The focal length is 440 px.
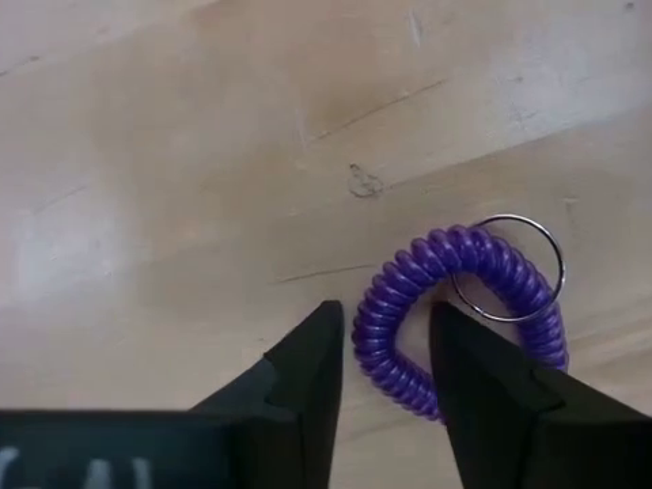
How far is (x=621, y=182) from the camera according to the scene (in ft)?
0.28

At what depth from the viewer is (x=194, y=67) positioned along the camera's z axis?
3.20 inches

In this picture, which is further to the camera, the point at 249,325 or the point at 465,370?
the point at 249,325

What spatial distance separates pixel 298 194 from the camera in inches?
3.52

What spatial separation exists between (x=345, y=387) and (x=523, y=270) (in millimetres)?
52

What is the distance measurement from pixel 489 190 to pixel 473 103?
0.058 feet

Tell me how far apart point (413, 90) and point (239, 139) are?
34 millimetres

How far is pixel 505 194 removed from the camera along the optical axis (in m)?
0.09

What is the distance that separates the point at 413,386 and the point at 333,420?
20 millimetres

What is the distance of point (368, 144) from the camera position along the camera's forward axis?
85 mm

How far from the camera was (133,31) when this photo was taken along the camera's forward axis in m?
0.08

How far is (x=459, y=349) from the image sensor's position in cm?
8.3

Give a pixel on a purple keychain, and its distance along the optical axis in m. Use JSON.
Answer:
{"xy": [381, 310], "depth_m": 0.090}

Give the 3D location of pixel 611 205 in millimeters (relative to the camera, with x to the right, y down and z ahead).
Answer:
(60, -8, 88)

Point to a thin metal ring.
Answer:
[514,269]

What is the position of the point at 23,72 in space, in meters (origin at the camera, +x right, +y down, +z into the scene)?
(-0.054, -0.031, 0.082)

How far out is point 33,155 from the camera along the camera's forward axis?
0.09m

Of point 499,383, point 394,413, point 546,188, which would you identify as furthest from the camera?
point 394,413

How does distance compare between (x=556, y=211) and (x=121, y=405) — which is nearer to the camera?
(x=556, y=211)
